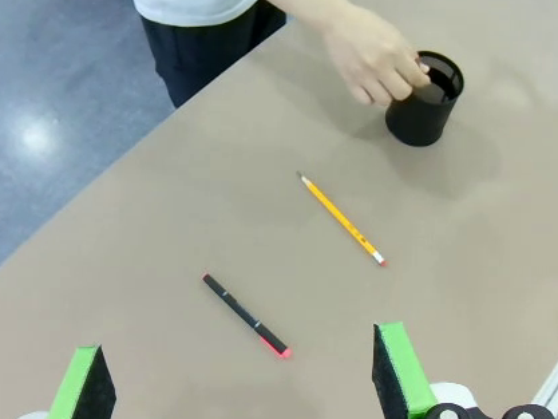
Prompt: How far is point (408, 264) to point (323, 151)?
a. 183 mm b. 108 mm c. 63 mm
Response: a. 183 mm

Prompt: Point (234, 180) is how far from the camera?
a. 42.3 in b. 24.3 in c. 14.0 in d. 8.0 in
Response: b. 24.3 in

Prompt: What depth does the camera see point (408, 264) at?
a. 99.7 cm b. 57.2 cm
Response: b. 57.2 cm

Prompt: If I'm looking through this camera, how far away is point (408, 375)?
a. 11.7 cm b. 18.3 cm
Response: a. 11.7 cm

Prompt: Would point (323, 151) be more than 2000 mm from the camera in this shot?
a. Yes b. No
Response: b. No

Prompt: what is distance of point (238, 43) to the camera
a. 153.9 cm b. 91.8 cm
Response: b. 91.8 cm

